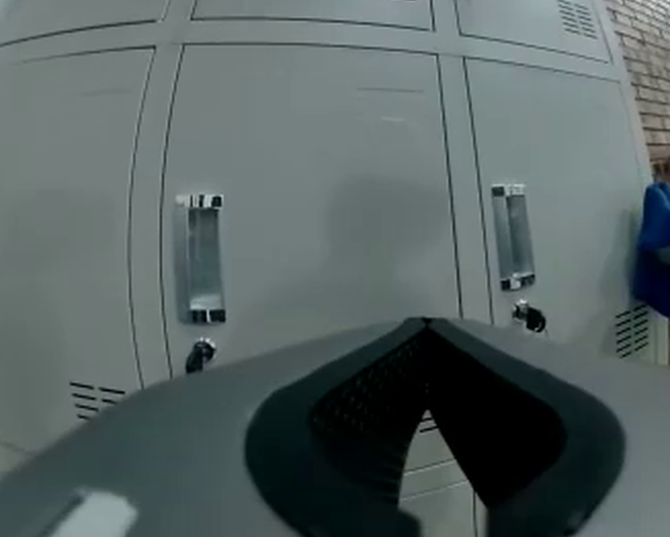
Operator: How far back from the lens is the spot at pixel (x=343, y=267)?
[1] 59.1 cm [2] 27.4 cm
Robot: 2
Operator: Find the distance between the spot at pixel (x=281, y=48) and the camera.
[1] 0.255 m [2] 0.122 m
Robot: 1
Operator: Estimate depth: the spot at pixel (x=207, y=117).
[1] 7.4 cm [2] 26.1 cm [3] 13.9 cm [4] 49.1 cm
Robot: 2
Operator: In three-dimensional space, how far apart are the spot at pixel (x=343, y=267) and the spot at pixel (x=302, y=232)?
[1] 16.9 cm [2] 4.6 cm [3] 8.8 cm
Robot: 2
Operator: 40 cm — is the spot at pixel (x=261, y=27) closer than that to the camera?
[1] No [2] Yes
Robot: 2
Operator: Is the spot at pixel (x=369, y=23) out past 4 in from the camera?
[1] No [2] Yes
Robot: 2
